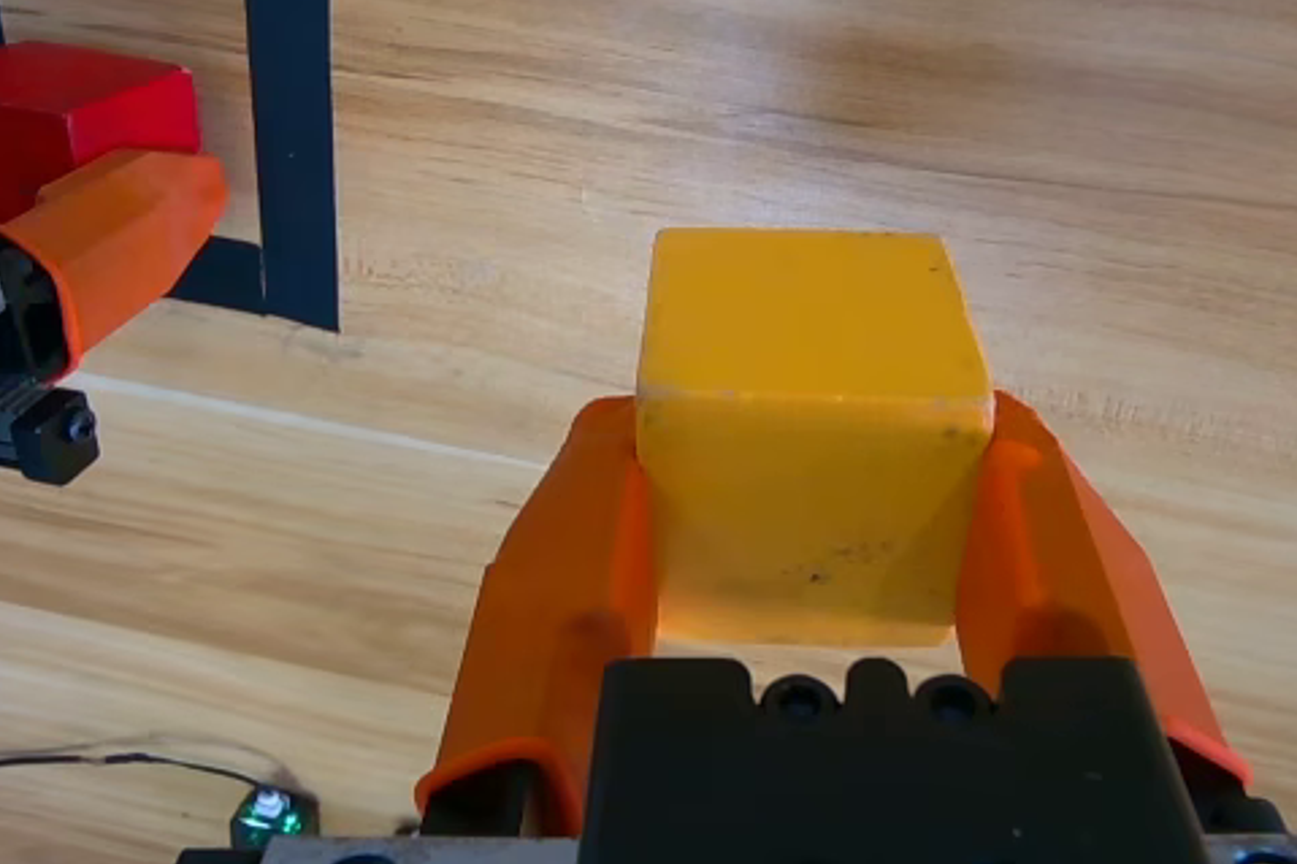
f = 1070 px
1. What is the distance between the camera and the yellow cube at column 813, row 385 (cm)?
12.4 centimetres
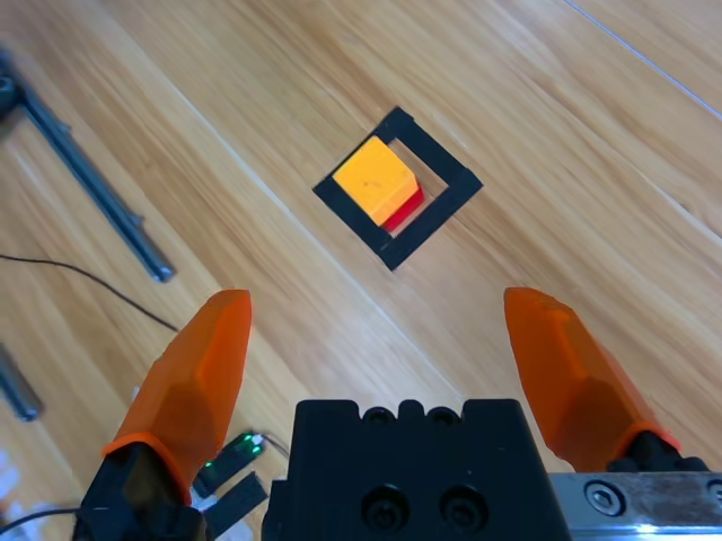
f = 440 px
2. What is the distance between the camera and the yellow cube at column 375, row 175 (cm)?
29.5 centimetres
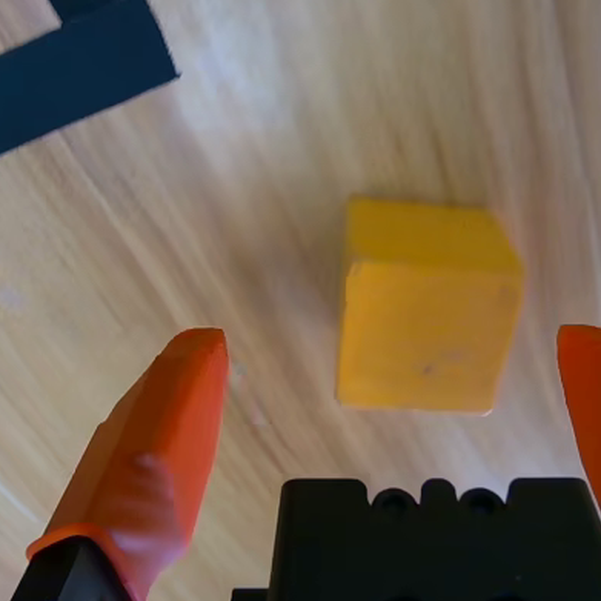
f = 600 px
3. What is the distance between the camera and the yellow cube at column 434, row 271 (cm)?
13.1 centimetres
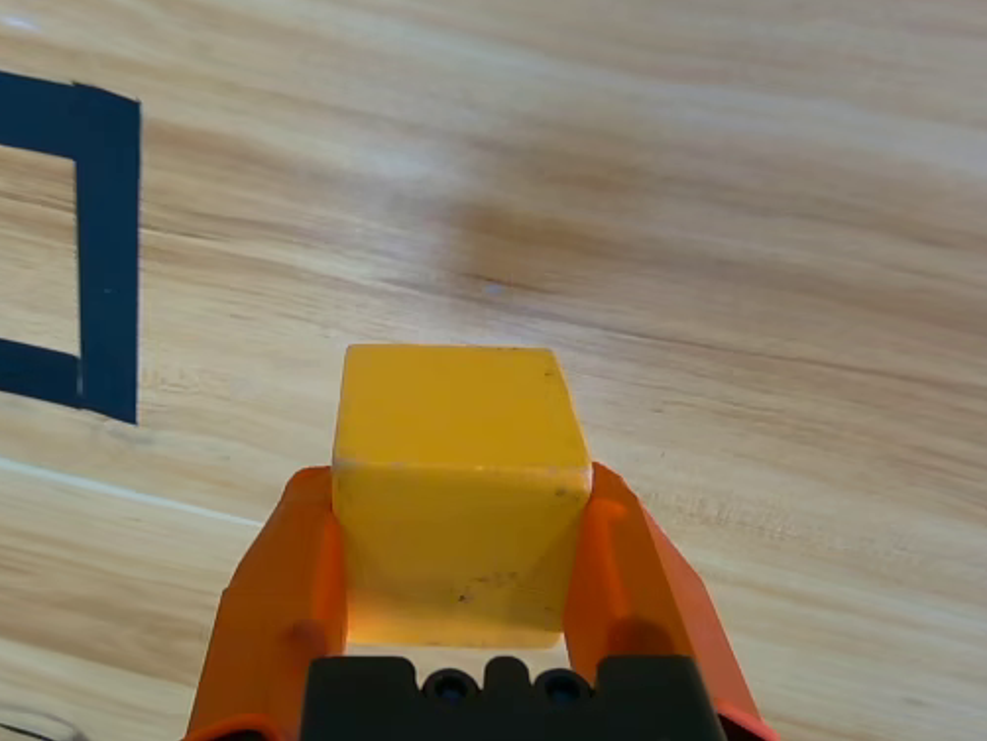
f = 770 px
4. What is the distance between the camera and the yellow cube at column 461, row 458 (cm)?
12.4 centimetres
